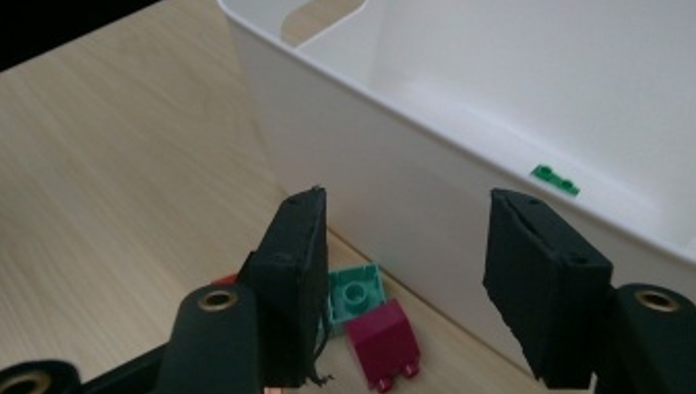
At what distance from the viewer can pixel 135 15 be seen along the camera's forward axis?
487mm

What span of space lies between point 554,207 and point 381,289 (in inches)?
5.64

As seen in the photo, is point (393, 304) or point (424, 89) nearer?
point (393, 304)

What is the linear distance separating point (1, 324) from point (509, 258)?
12.36 inches

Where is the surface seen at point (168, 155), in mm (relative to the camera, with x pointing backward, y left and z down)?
(-357, 140, -32)

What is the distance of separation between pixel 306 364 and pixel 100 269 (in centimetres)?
26.8

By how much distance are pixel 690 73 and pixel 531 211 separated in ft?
0.788

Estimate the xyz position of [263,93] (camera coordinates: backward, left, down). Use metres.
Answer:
(-0.229, 0.043, -0.052)

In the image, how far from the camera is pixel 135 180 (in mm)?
343

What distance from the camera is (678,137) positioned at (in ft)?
0.858

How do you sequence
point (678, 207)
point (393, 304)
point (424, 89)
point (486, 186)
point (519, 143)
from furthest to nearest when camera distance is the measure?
1. point (424, 89)
2. point (519, 143)
3. point (678, 207)
4. point (393, 304)
5. point (486, 186)

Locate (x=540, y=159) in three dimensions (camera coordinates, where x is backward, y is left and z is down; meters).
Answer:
(-0.327, -0.143, -0.028)

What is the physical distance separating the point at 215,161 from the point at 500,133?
0.222 m

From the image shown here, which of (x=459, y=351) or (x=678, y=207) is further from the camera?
(x=678, y=207)

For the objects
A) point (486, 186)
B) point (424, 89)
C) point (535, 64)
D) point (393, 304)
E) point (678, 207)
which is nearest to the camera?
point (486, 186)

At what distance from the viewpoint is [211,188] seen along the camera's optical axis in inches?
13.10

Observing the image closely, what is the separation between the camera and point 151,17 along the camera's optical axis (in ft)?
1.583

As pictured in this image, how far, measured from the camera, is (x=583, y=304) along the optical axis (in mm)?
66

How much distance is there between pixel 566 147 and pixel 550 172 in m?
0.044

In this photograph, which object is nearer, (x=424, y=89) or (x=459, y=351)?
(x=459, y=351)

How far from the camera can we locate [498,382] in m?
0.238

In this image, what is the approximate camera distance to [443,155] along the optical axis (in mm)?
156

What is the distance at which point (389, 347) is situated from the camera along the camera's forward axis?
0.755 feet
